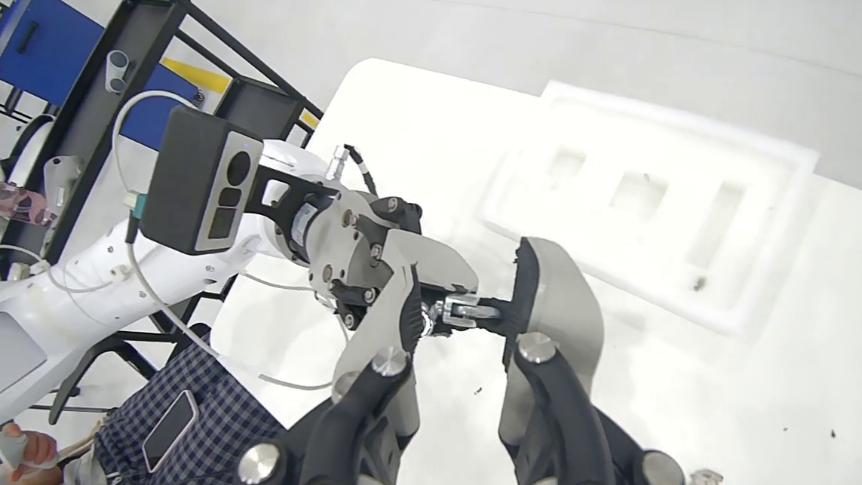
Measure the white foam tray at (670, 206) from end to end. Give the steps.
Real span ≈ 31.3 cm
Edge pixels: (522, 136), (780, 247)
Span in pixels = √((780 - 522)² + (247 - 136)²) = 281 px
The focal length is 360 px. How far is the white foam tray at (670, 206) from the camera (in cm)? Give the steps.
Depth = focal length × real span / span in pixels = 360 × 31.3 / 281 = 40.1 cm
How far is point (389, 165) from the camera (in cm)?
57.1
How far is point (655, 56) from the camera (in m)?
1.115
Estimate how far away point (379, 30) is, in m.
1.627
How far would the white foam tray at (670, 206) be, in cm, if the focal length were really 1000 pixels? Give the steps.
Depth = focal length × real span / span in pixels = 1000 × 31.3 / 281 = 111.4 cm
